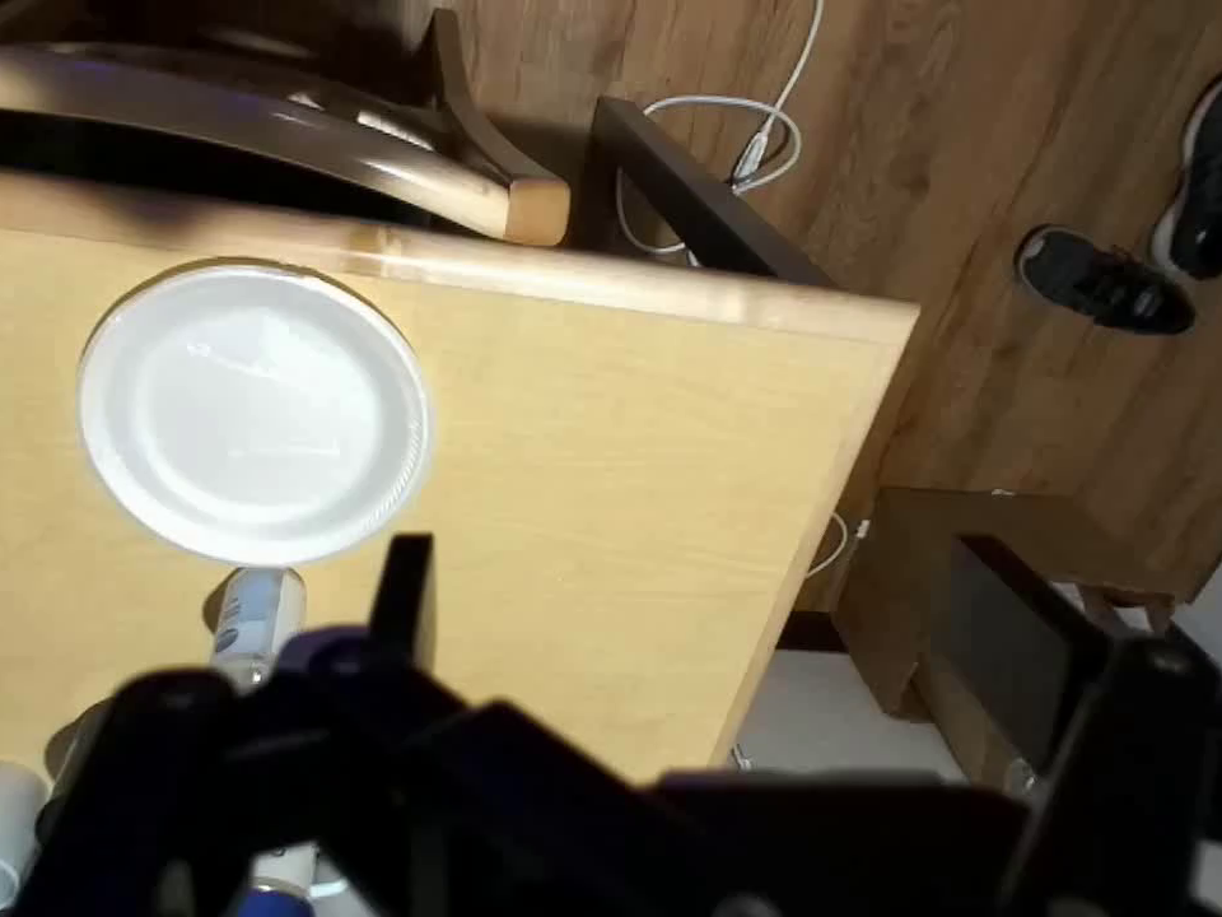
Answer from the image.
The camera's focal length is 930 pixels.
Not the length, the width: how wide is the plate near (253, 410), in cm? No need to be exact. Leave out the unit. 22
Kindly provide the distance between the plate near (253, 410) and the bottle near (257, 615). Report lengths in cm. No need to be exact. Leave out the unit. 14
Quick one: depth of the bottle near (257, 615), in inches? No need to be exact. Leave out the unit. 25
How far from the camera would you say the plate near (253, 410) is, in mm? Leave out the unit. 607
